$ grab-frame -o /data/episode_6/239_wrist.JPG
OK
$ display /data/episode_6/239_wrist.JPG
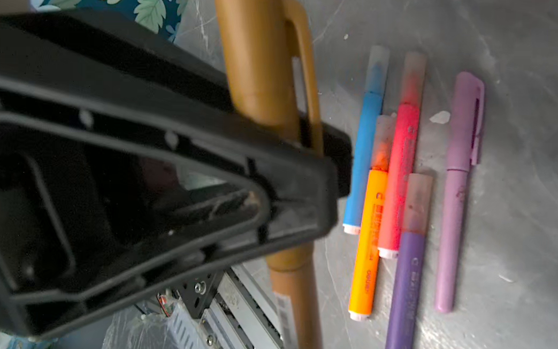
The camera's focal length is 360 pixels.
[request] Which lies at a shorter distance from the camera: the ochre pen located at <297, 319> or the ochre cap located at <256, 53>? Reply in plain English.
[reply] For the ochre pen located at <297, 319> versus the ochre cap located at <256, 53>, closer to the camera is the ochre cap.
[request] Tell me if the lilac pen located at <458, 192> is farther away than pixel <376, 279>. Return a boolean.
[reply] False
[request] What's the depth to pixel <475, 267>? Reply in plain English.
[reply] Pixel <475, 267> lies at roughly 20.4 centimeters from the camera.
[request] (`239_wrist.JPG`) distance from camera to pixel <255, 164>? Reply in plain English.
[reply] Measured from the camera, pixel <255, 164> is 7.2 centimeters away.
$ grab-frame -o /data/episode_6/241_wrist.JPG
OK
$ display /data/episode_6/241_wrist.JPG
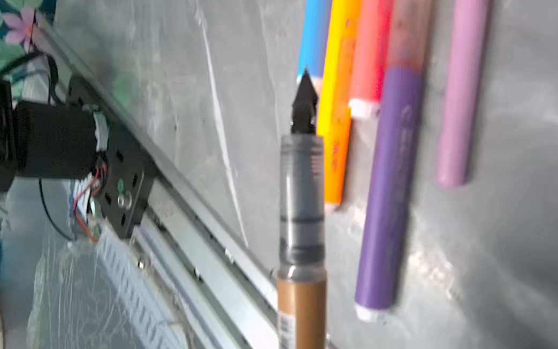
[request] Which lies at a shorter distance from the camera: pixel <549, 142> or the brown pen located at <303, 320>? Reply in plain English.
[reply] Comparing pixel <549, 142> and the brown pen located at <303, 320>, the smaller distance from the camera belongs to the brown pen located at <303, 320>.
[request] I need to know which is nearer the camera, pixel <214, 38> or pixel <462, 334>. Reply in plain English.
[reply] In the comparison between pixel <214, 38> and pixel <462, 334>, the closer to the camera is pixel <462, 334>.
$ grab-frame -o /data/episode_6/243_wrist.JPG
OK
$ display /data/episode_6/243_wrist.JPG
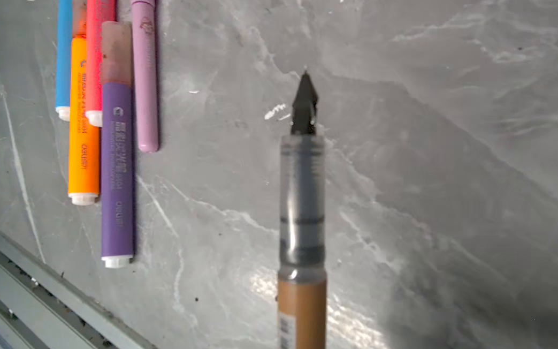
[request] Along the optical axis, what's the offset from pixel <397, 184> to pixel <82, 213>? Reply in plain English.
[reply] Pixel <82, 213> is farther from the camera than pixel <397, 184> by 10.4 centimeters.
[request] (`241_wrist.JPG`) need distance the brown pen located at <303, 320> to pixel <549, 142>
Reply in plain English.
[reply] The brown pen located at <303, 320> and pixel <549, 142> are 10.2 centimeters apart.
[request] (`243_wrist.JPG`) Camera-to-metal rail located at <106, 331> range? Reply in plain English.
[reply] Relative to the camera, the metal rail located at <106, 331> sits at a depth of 20.9 centimeters.
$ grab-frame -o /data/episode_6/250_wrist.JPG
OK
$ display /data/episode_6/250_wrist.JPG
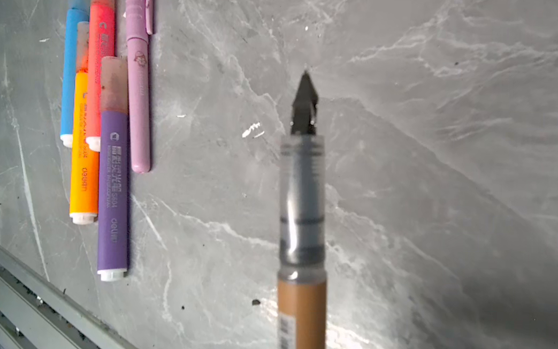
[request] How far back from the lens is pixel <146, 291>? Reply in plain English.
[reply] The camera's distance to pixel <146, 291> comes out to 20.7 centimeters.
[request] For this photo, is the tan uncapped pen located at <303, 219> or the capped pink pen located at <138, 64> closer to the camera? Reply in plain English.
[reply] Out of the tan uncapped pen located at <303, 219> and the capped pink pen located at <138, 64>, closest to the camera is the tan uncapped pen.
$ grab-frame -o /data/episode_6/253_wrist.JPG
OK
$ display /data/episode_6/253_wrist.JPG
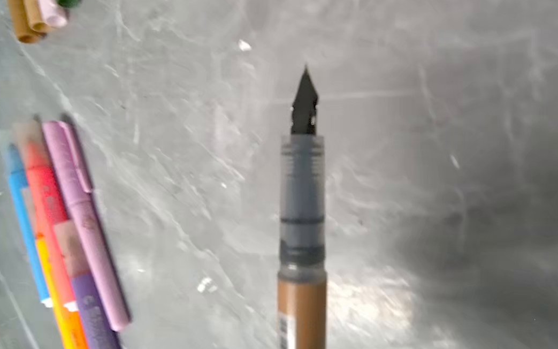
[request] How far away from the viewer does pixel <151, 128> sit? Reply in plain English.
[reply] From the viewpoint of this photo, pixel <151, 128> is 20.4 centimeters away.
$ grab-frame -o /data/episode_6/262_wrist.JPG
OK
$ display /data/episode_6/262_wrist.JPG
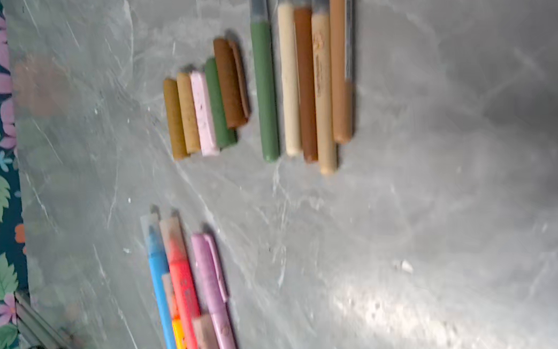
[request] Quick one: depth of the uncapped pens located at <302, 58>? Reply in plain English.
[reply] The z-distance from the camera to the uncapped pens located at <302, 58> is 20.4 centimeters.
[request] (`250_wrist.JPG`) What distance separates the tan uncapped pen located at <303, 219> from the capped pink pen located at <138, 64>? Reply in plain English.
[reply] The tan uncapped pen located at <303, 219> and the capped pink pen located at <138, 64> are 19.0 centimeters apart.
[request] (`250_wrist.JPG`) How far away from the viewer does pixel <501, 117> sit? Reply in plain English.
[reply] In camera coordinates, pixel <501, 117> has a depth of 12.0 centimeters.
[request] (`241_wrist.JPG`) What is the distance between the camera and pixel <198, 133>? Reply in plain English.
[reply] The camera is separated from pixel <198, 133> by 25.7 centimeters.
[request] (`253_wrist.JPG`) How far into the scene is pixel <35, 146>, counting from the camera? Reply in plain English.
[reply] The scene depth at pixel <35, 146> is 26.9 centimeters.
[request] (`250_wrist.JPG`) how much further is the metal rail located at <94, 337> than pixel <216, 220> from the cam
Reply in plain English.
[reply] From the camera, the metal rail located at <94, 337> is more distant than pixel <216, 220> by 4.0 centimeters.
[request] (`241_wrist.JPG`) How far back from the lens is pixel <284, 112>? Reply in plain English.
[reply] Pixel <284, 112> appears at a camera distance of 20.2 centimeters.
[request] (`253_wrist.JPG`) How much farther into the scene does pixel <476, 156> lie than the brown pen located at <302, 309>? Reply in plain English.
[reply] The depth gap between the brown pen located at <302, 309> and the farther pixel <476, 156> is 3.5 centimeters.
